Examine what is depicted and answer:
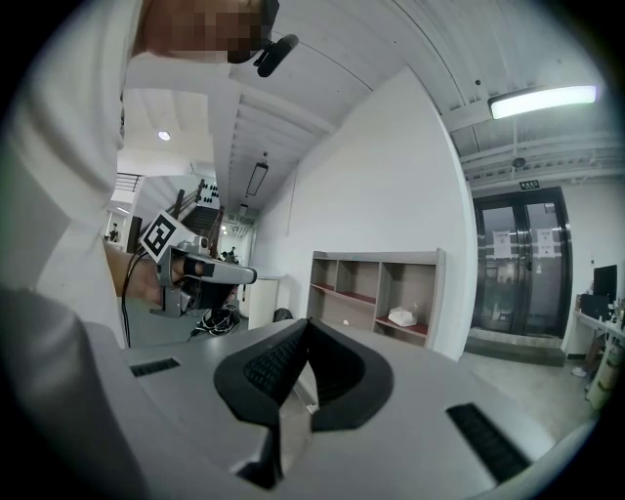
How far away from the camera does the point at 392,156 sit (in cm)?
81.4

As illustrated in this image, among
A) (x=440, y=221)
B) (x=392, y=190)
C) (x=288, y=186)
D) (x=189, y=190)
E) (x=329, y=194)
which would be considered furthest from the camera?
(x=189, y=190)

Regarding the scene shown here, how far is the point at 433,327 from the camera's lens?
1.387 ft

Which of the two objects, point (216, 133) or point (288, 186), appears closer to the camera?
point (216, 133)

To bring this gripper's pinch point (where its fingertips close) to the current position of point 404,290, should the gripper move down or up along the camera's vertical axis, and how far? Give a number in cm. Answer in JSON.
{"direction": "down", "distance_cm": 17.4}

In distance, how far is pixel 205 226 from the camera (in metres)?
3.927

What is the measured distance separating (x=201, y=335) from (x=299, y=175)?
2.523 metres

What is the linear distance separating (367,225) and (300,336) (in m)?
0.939

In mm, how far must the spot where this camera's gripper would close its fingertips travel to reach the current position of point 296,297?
1657

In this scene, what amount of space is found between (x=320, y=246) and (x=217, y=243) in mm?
4016

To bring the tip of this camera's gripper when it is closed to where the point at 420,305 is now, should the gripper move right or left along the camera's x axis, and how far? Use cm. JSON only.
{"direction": "right", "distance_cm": 50.5}

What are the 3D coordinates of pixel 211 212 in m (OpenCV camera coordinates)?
(-3.755, -1.207, 4.748)

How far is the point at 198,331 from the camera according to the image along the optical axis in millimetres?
1265

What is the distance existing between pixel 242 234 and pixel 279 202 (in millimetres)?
3296

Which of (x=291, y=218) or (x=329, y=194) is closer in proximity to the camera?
(x=329, y=194)

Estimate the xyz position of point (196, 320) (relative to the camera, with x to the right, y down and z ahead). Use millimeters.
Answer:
(-1447, 938, 1433)

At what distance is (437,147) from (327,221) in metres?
0.996

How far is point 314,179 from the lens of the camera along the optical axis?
172.2cm

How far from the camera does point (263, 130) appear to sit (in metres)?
1.711

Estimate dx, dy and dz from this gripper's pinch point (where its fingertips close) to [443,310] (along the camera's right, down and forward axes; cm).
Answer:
(56.1, 22.3, 37.2)

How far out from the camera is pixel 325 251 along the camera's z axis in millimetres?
1298

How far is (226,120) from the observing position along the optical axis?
1337mm

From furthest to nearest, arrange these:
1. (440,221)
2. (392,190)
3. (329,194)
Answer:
(329,194)
(392,190)
(440,221)

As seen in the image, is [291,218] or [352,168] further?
[291,218]

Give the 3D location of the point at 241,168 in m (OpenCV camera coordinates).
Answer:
(-1.447, -1.546, 2.614)

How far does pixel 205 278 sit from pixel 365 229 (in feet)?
3.046

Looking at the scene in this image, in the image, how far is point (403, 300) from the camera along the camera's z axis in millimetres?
650
